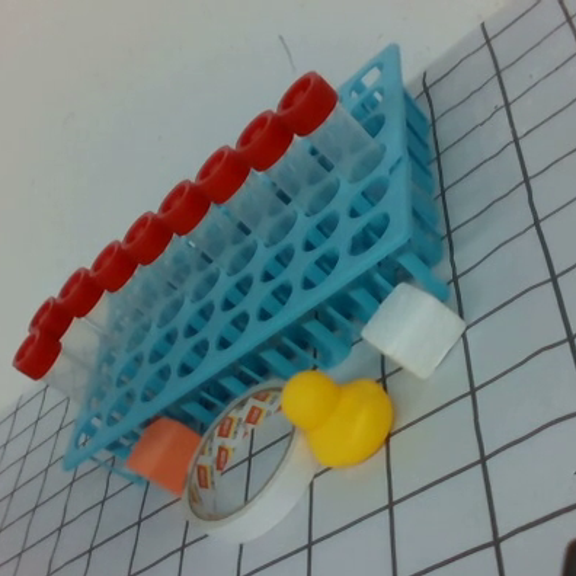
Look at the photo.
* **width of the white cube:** 37 mm
